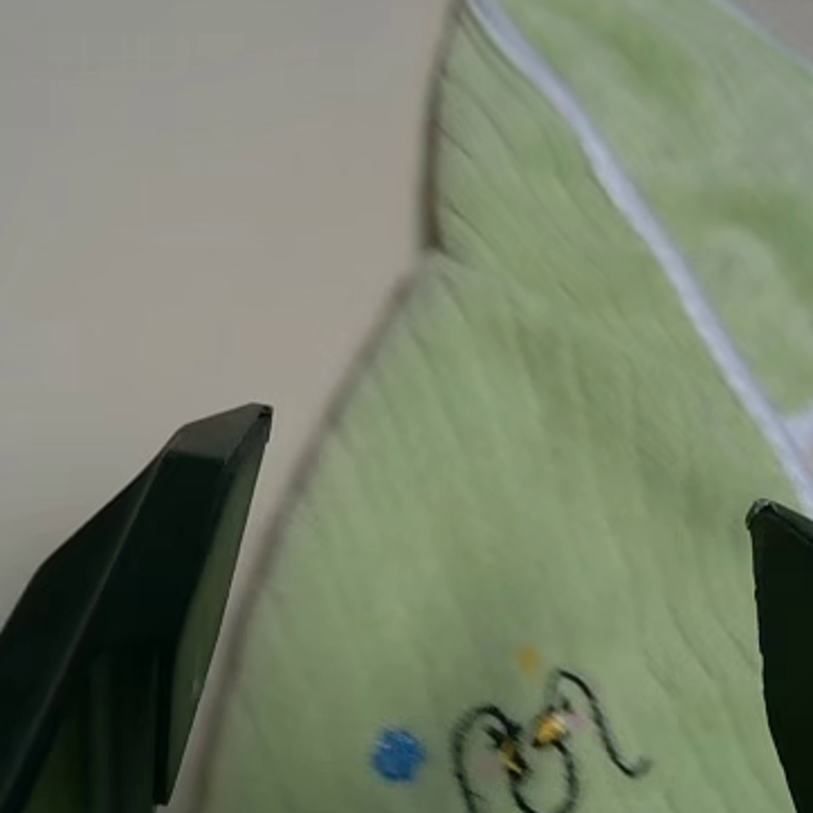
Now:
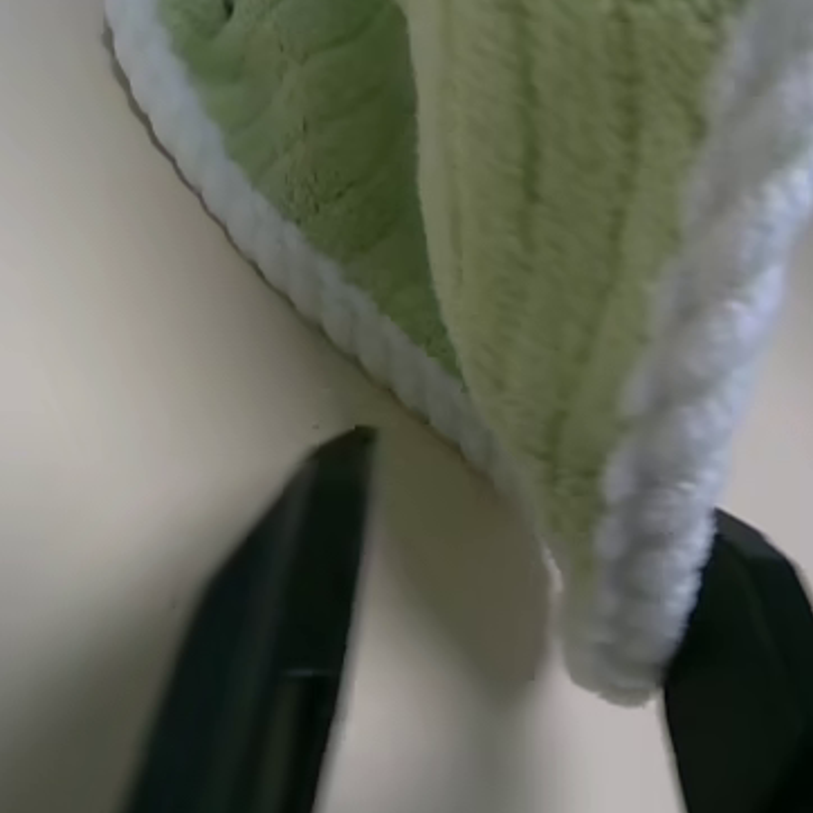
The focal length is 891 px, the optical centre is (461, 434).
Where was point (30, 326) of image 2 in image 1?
[304, 309]
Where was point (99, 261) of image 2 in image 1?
[313, 254]
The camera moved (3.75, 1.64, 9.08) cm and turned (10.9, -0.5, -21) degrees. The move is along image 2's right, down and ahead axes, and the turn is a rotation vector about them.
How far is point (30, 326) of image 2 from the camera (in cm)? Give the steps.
In image 1: (304, 309)
Lens distortion: small
Corrected for the turn = (304, 309) rotated by (-10.9, 0.5, 21) degrees = (338, 430)
Shift in x = 338 - 30 = 308 px
Pixels from centre = 338 - 461 = -123 px
Depth = (focal length × move right - pixels from centre × move ahead) / shift = (891 × 3.75 - (-123) × 9.08) / 308 = (3341.25 - (-1116.84)) / 308 = 4458.09 / 308 = 14.5 cm
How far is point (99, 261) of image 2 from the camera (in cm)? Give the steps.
In image 1: (313, 254)
Lens distortion: small
Corrected for the turn = (313, 254) rotated by (-10.9, 0.5, 21) degrees = (366, 384)
Shift in x = 366 - 99 = 267 px
Pixels from centre = 366 - 461 = -95 px
Depth = (focal length × move right - pixels from centre × move ahead) / shift = (891 × 3.75 - (-95) × 9.08) / 267 = (3341.25 - (-862.6)) / 267 = 4203.85 / 267 = 15.7 cm
